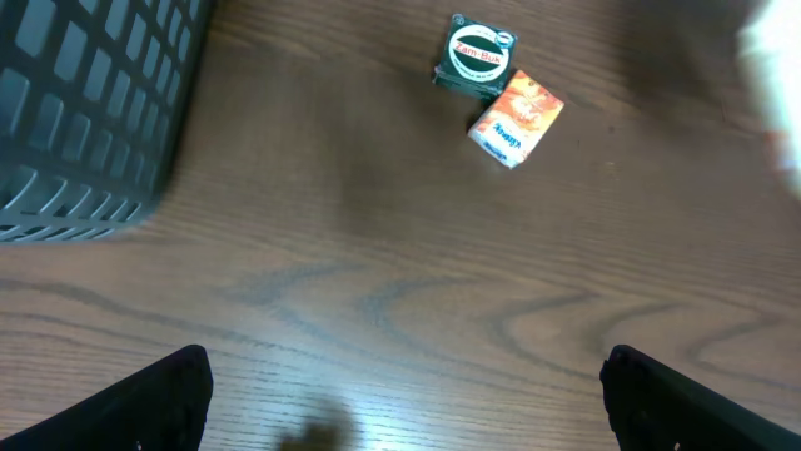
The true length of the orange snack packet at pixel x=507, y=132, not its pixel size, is 0.076 meters.
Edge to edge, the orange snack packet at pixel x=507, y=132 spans 0.050 meters.
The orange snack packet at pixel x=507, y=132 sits 0.354 meters from the camera.
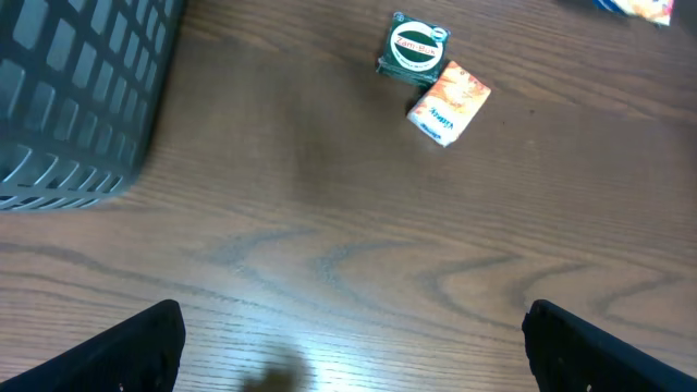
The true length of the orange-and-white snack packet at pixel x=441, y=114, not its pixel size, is 0.075 meters.
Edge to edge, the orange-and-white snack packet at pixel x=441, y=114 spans 0.052 meters.
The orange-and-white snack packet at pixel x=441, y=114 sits 0.354 meters from the camera.
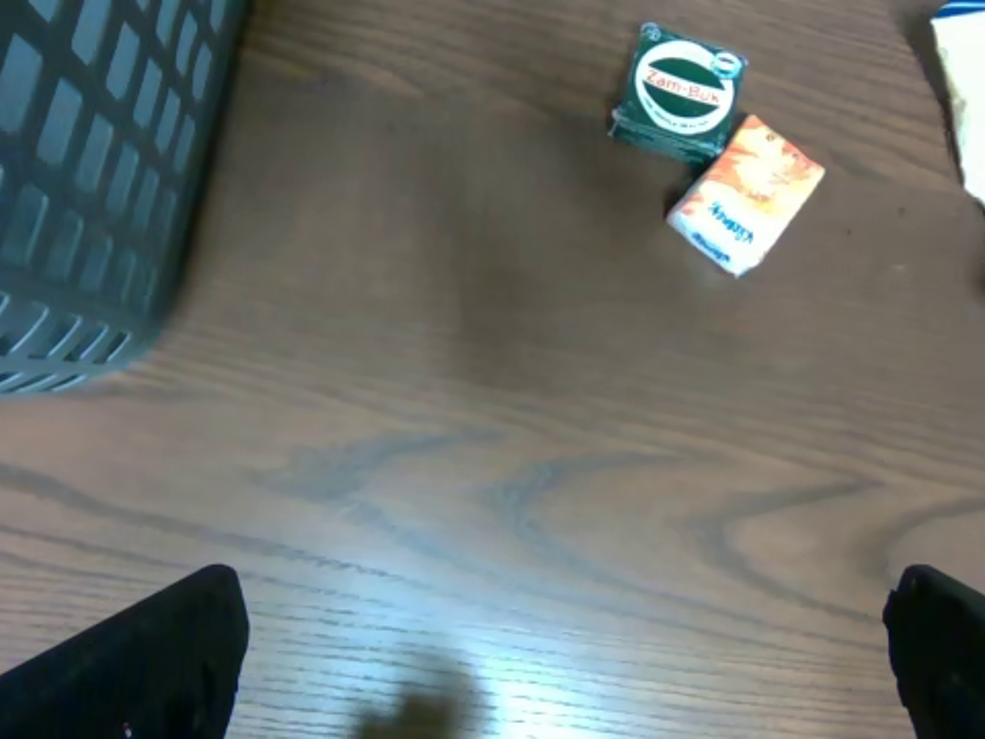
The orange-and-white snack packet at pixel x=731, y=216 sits 0.354 meters from the camera.
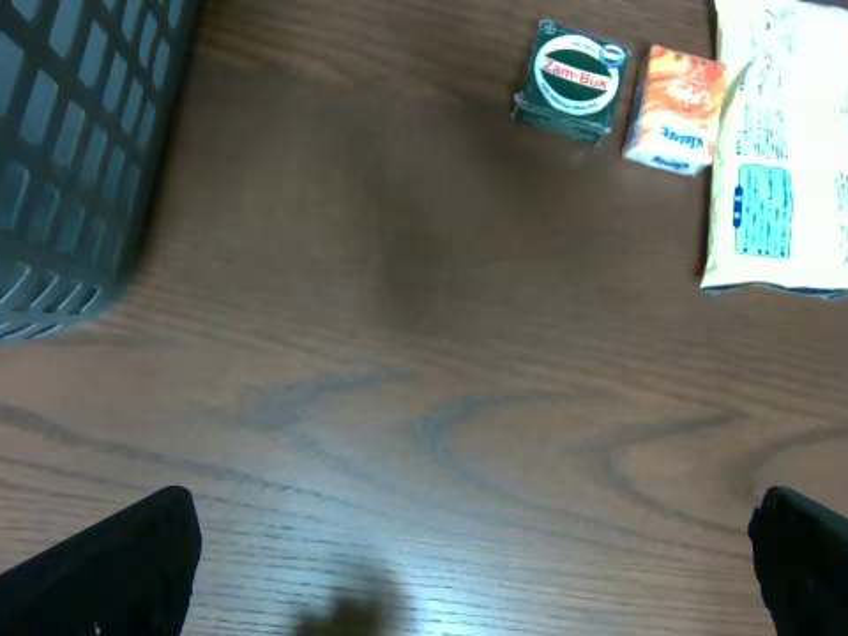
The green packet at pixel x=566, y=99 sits 0.360 meters from the camera.
